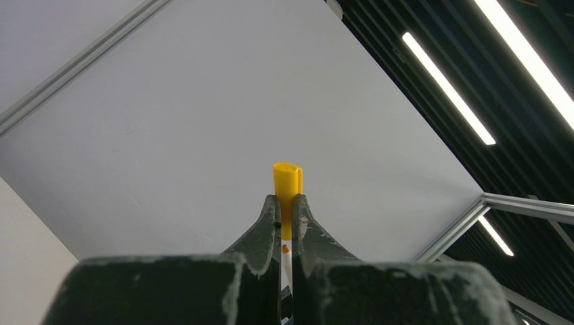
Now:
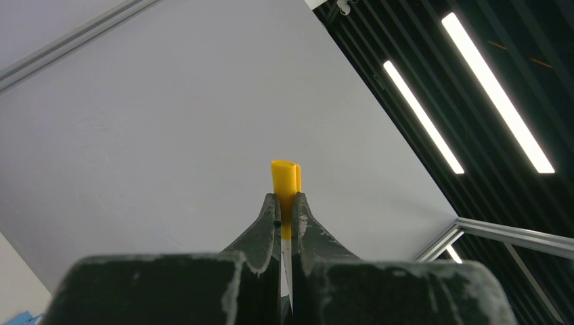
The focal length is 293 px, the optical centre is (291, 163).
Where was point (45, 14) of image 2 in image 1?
[65, 30]
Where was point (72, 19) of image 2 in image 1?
[89, 32]
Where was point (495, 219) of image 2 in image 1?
[531, 189]
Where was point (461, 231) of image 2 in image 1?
[487, 207]
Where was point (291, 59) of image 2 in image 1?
[300, 47]
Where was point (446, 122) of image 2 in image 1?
[473, 91]
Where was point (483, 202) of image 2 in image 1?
[518, 173]
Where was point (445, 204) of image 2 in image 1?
[468, 180]
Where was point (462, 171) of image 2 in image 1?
[494, 142]
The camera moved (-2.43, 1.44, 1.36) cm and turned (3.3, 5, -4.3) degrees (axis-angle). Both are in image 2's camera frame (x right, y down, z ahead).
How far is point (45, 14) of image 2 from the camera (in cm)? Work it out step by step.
In image 1: (65, 30)
Lens distortion: small
Corrected for the turn = (65, 30) rotated by (-3.3, -5, 4.3) degrees = (39, 23)
Shift in y = 23 − 14 = 9 px, too small to triangulate
Depth ≈ 69.5 cm
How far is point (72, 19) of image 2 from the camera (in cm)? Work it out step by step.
In image 1: (89, 32)
Lens distortion: small
Corrected for the turn = (89, 32) rotated by (-3.3, -5, 4.3) degrees = (65, 28)
Shift in y = 28 − 19 = 9 px, too small to triangulate
Depth ≈ 71.2 cm
